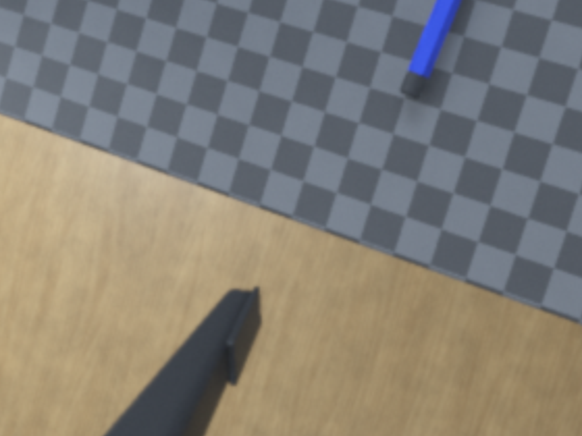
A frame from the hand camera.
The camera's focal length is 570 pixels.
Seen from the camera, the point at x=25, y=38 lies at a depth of 29.9 centimetres.
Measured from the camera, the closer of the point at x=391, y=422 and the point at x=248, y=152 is the point at x=248, y=152.
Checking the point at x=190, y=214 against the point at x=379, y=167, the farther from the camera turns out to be the point at x=190, y=214.
